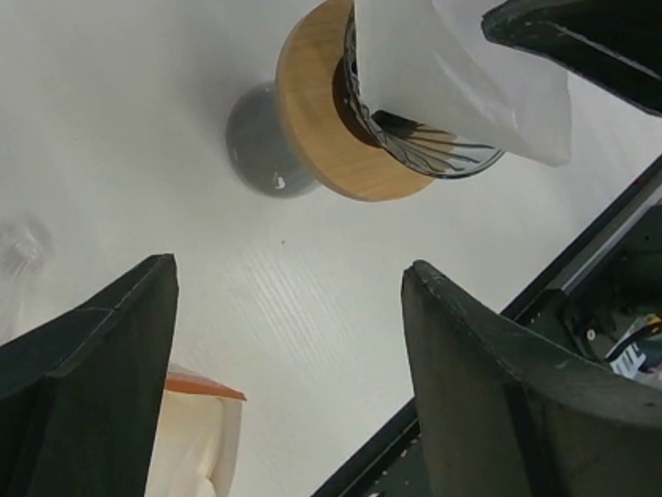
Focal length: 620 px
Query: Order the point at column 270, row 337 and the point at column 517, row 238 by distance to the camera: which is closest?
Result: point at column 270, row 337
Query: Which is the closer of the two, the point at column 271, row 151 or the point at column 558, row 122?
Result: point at column 558, row 122
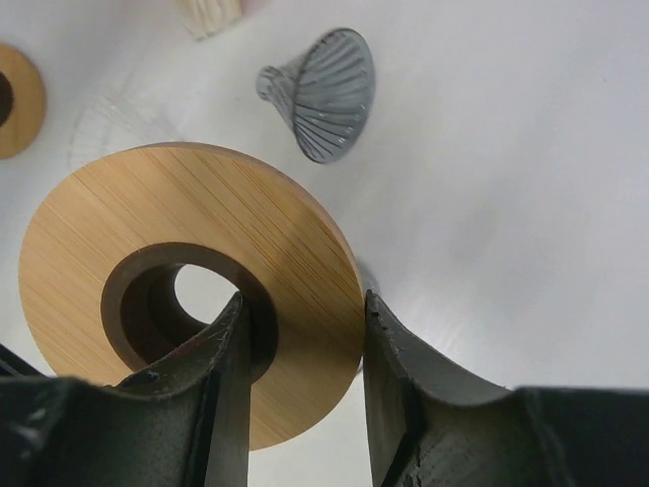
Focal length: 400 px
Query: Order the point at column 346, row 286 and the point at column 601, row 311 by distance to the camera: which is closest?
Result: point at column 346, row 286
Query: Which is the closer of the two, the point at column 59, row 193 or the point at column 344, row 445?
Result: point at column 59, row 193
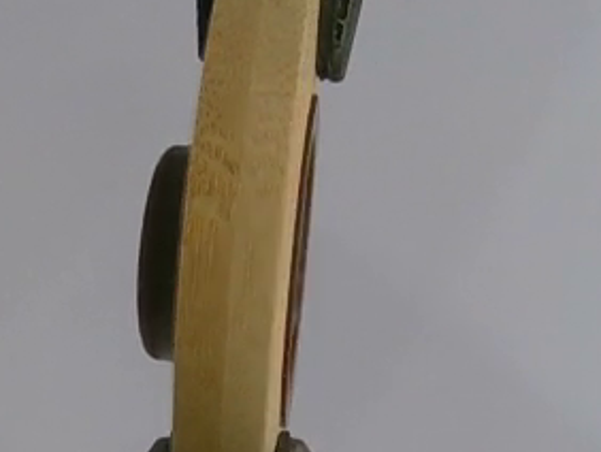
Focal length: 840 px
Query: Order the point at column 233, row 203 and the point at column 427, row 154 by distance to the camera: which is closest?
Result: point at column 233, row 203
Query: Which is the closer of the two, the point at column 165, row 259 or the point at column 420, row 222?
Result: point at column 165, row 259
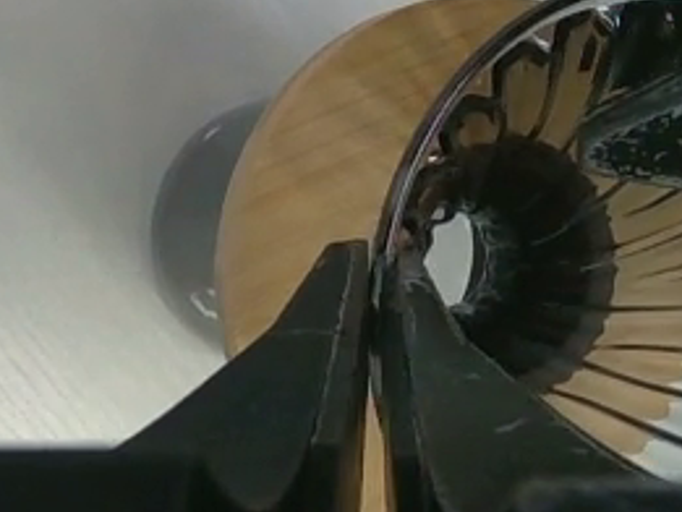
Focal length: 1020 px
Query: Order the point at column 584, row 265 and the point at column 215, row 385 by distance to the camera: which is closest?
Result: point at column 215, row 385
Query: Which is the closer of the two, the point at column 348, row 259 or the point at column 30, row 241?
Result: point at column 348, row 259
